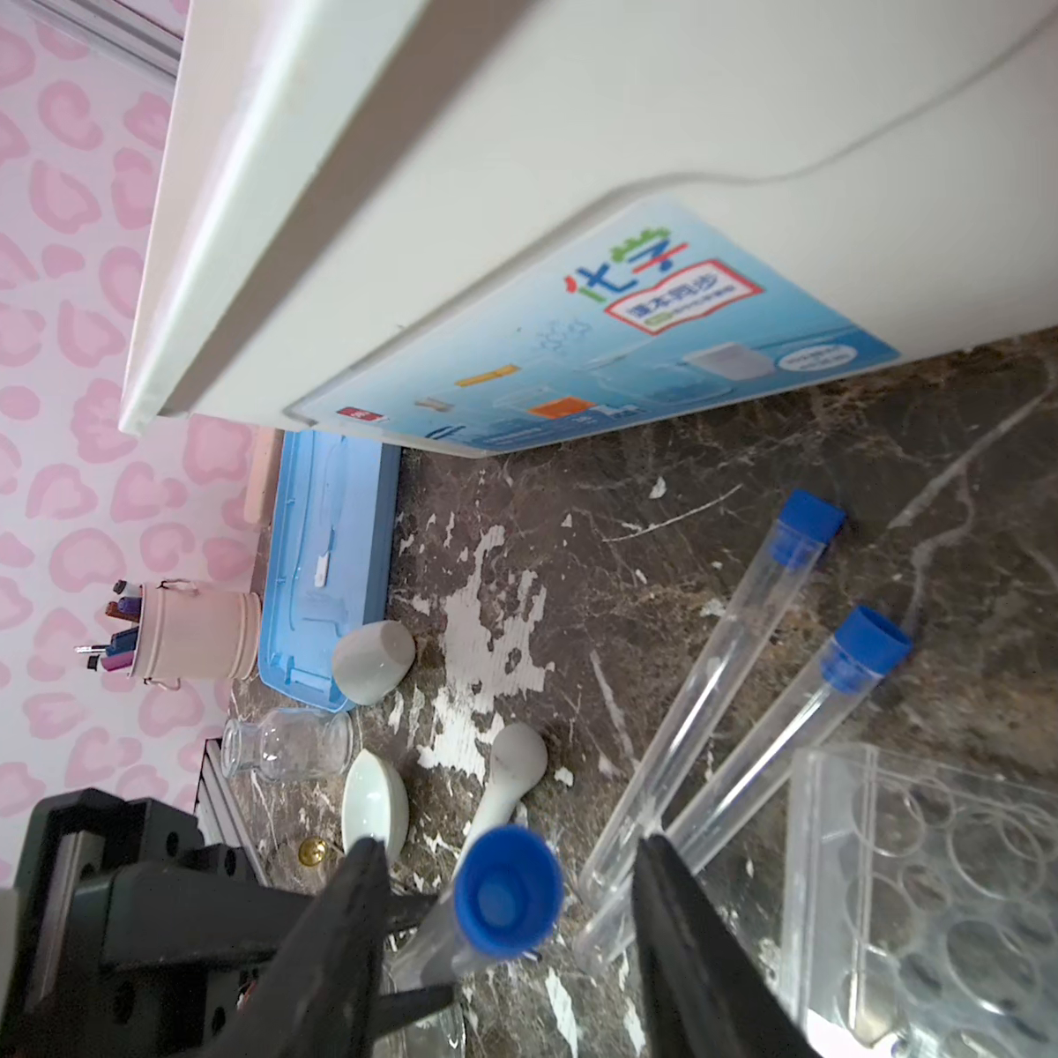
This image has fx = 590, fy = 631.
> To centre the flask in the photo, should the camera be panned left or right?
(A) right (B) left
(B)
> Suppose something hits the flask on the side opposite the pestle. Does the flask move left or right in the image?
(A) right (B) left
(A)
